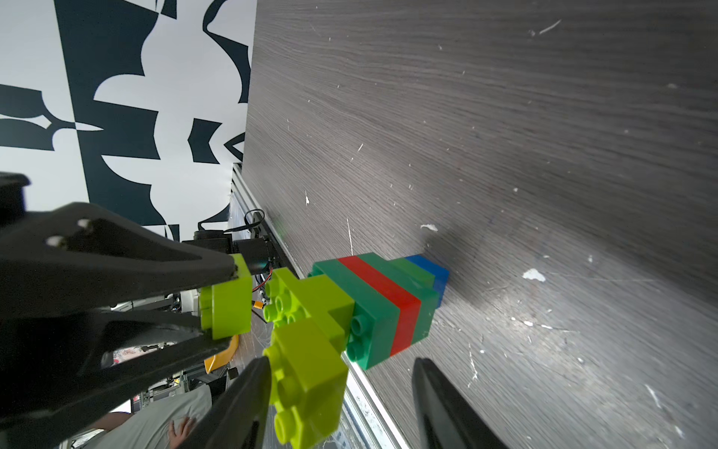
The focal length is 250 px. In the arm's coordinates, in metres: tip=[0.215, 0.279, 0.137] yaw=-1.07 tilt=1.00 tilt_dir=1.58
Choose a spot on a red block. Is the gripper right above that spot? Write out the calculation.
Red block: pixel (382, 284)
Spot straight below the gripper: (501, 302)
Gap right in the image: about -0.044 m
Gap up in the image: about 0.011 m
Image right, in the arm's axes = (cos(yaw), sin(yaw)) = (cos(-1.07), sin(-1.07)) = (0.480, -0.877)
Image up, in the arm's axes = (-sin(yaw), cos(yaw)) = (0.877, 0.480)
Move = gap right * image right + gap up * image up = -0.044 * (0.480, -0.877) + 0.011 * (0.877, 0.480) = (-0.011, 0.044) m
Target = tip + move = (0.215, 0.279) + (-0.011, 0.044) = (0.204, 0.323) m
Distance to move = sqrt((-0.011)^2 + 0.044^2) = 0.045 m
Lined up (within 0.02 m)? 0.045 >= 0.02, so no
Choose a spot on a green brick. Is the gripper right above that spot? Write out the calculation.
Green brick: pixel (375, 318)
Spot straight below the gripper: (501, 302)
Gap right in the image: about -0.024 m
Gap up in the image: about 0.002 m
Image right, in the arm's axes = (cos(yaw), sin(yaw)) = (cos(-1.07), sin(-1.07)) = (0.480, -0.877)
Image up, in the arm's axes = (-sin(yaw), cos(yaw)) = (0.877, 0.480)
Move = gap right * image right + gap up * image up = -0.024 * (0.480, -0.877) + 0.002 * (0.877, 0.480) = (-0.010, 0.022) m
Target = tip + move = (0.215, 0.279) + (-0.010, 0.022) = (0.205, 0.301) m
Distance to move = sqrt((-0.010)^2 + 0.022^2) = 0.024 m
Lined up (within 0.02 m)? 0.024 >= 0.02, so no
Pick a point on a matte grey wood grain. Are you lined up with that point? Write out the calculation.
Matte grey wood grain: pixel (534, 141)
Spot straight below the gripper: (501, 302)
Gap right in the image: about 0.016 m
Gap up in the image: about 0.095 m
Image right, in the arm's axes = (cos(yaw), sin(yaw)) = (cos(-1.07), sin(-1.07)) = (0.480, -0.877)
Image up, in the arm's axes = (-sin(yaw), cos(yaw)) = (0.877, 0.480)
Move = gap right * image right + gap up * image up = 0.016 * (0.480, -0.877) + 0.095 * (0.877, 0.480) = (0.091, 0.032) m
Target = tip + move = (0.215, 0.279) + (0.091, 0.032) = (0.306, 0.311) m
Distance to move = sqrt(0.091^2 + 0.032^2) = 0.096 m
Lined up (within 0.02 m)? 0.096 >= 0.02, so no
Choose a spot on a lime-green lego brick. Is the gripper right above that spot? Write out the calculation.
Lime-green lego brick: pixel (312, 296)
Spot straight below the gripper: (501, 302)
Gap right in the image: about -0.052 m
Gap up in the image: about 0.010 m
Image right, in the arm's axes = (cos(yaw), sin(yaw)) = (cos(-1.07), sin(-1.07)) = (0.480, -0.877)
Image up, in the arm's axes = (-sin(yaw), cos(yaw)) = (0.877, 0.480)
Move = gap right * image right + gap up * image up = -0.052 * (0.480, -0.877) + 0.010 * (0.877, 0.480) = (-0.016, 0.050) m
Target = tip + move = (0.215, 0.279) + (-0.016, 0.050) = (0.199, 0.329) m
Distance to move = sqrt((-0.016)^2 + 0.050^2) = 0.052 m
Lined up (within 0.02 m)? 0.052 >= 0.02, so no
